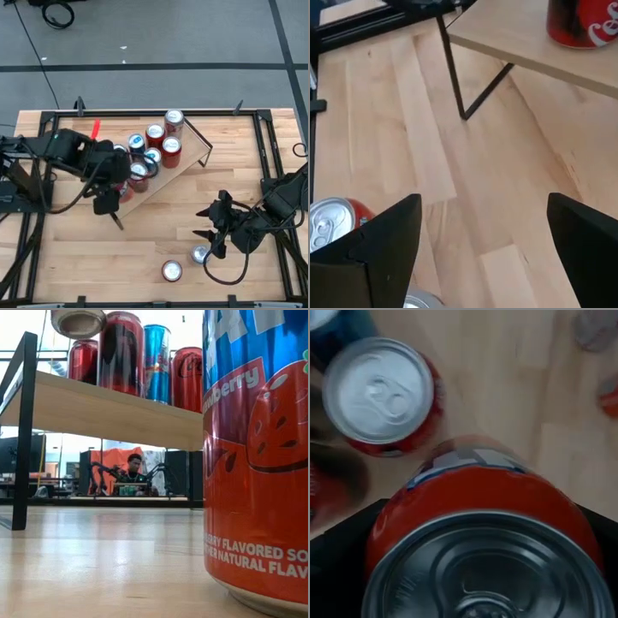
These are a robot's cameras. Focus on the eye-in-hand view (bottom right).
Operator: Hey, is the red can at 484,534 within 2.2 cm of your fingertips right now? (yes/no)
Robot: no
